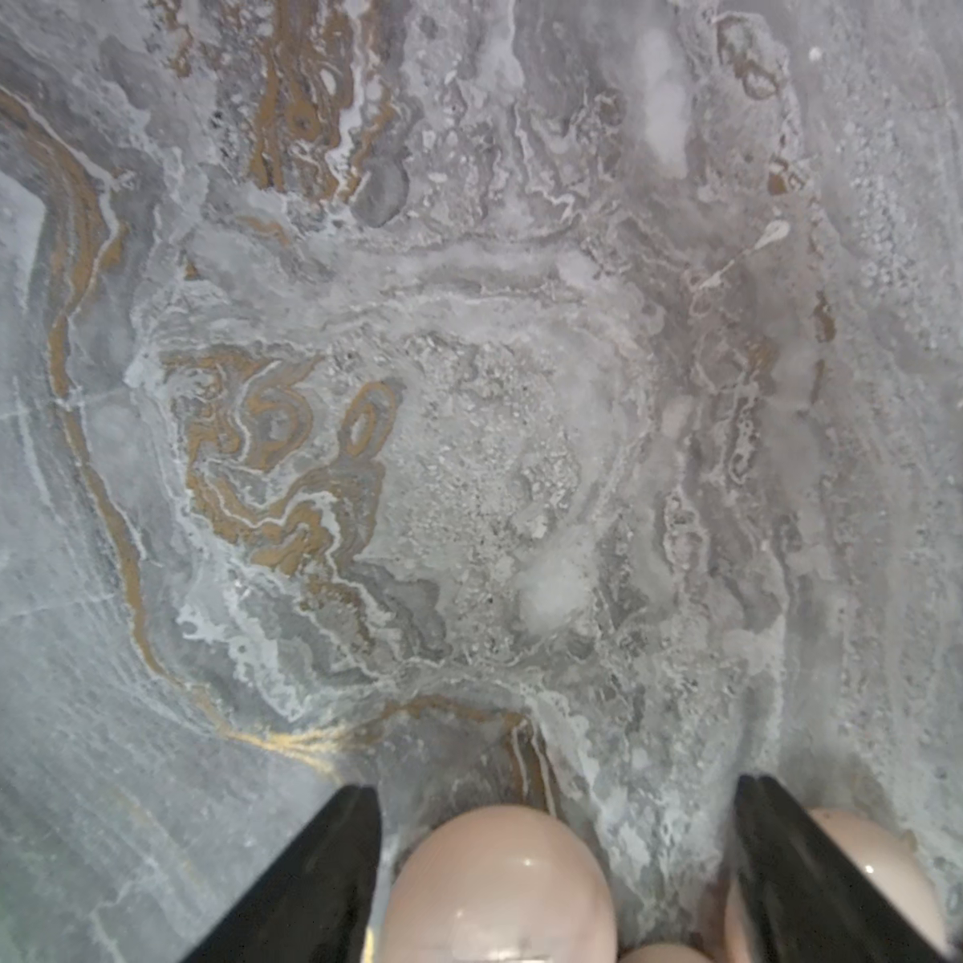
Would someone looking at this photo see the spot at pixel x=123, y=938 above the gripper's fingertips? No.
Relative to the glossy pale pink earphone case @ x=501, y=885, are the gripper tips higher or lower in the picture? Higher.
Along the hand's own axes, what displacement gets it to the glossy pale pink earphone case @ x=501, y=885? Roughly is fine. Left: 0.01 metres, down: 0.03 metres, forward: 0.00 metres.
